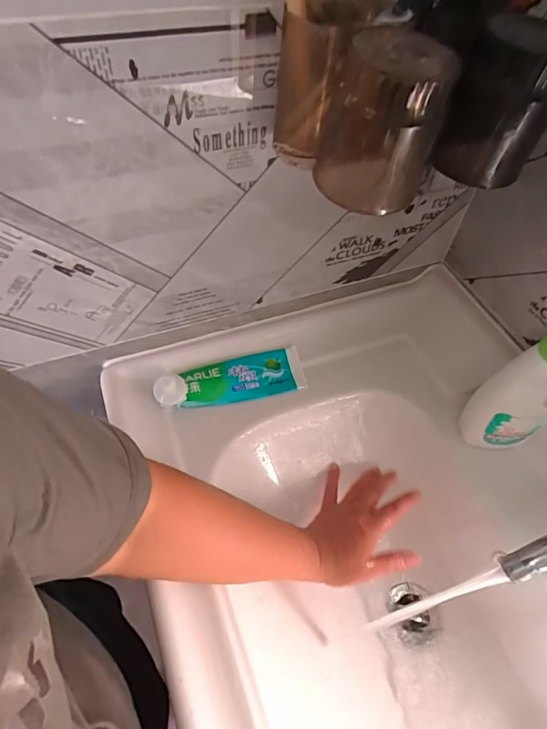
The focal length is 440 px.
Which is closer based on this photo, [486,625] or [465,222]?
[486,625]

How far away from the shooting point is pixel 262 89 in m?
0.34

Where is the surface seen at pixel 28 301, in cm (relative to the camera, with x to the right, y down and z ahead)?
(-23.0, -5.9, 41.5)

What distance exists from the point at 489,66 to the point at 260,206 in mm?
211

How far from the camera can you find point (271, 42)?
12.53 inches

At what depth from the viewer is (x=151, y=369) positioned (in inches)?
20.46

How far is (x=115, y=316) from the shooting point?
0.47m

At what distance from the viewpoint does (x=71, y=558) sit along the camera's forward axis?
0.26m

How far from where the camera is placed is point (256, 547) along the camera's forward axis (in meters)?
0.39

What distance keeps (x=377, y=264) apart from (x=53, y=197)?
0.37m

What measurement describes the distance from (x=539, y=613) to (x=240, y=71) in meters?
0.56

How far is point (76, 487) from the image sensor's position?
24.4cm

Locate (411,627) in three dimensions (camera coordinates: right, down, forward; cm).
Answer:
(15.6, 29.7, 50.4)

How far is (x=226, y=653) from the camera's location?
379 mm

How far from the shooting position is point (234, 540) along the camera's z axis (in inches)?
14.96

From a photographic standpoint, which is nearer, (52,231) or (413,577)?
(52,231)

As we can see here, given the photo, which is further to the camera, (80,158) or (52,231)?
(52,231)

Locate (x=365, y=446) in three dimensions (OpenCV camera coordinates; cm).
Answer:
(11.9, 10.6, 57.1)

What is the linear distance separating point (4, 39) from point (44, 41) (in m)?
0.02

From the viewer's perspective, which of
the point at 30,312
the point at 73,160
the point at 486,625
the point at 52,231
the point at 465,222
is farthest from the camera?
the point at 465,222

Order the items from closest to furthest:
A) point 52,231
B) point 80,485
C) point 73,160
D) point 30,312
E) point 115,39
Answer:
1. point 80,485
2. point 115,39
3. point 73,160
4. point 52,231
5. point 30,312

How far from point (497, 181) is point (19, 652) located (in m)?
0.41

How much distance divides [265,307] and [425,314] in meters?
0.22
